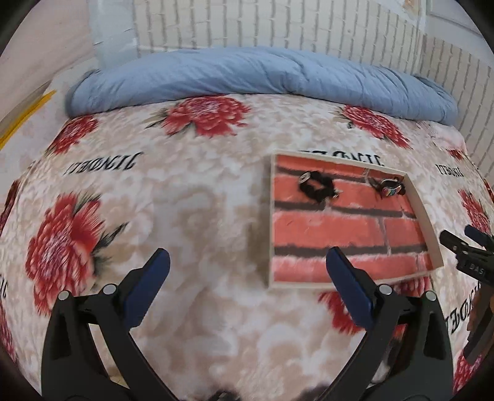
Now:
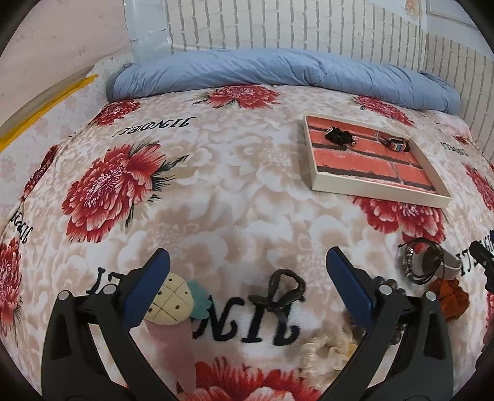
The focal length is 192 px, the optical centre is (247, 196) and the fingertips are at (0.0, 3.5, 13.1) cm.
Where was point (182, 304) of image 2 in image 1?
out of view
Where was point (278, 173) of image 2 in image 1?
[226, 266]
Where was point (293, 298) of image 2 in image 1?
out of view
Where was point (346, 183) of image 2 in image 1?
[312, 282]
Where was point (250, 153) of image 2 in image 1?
[195, 227]
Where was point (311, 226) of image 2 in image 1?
[259, 339]
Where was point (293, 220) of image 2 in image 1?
[239, 332]
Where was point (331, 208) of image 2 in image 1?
[289, 312]
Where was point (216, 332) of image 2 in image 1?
out of view
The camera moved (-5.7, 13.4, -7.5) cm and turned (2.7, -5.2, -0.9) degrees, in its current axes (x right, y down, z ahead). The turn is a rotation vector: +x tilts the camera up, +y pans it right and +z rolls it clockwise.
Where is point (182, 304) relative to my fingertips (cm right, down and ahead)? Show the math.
In image 1: out of view, so can't triangulate
Depth ≈ 14.7 cm
Right of the camera ≈ -5.9 cm
Down from the camera ≈ 9.9 cm
Offset = (right, down, depth) − fingertips = (-5.9, 9.9, 14.7) − (0.0, 3.5, 13.1) = (-5.9, 6.4, 1.6) cm
Between the fingers? no
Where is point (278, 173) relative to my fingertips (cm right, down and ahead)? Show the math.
In image 1: (226, 266)
Lens distortion: small
With the camera's turn undone = (226, 266) rotated by (-2.7, 5.2, 0.9) degrees = (242, 276)
Parallax in y = 276 − 173 = 103 px
Pixels from centre = 276 − 196 = 80 px
Depth = (focal length × move down − pixels from centre × move ahead) ÷ parallax = (192 × 13.4 − 80 × (-7.5)) ÷ 103 = (2572.8 − (-600)) ÷ 103 = 3172.8 ÷ 103 = 30.8 cm
Right of the camera ≈ 5.1 cm
Down from the camera ≈ -3.8 cm
Offset = (right, down, depth) − fingertips = (5.1, -3.8, 30.8) − (0.0, 3.5, 13.1) = (5.1, -7.3, 17.7) cm
Between the fingers? no
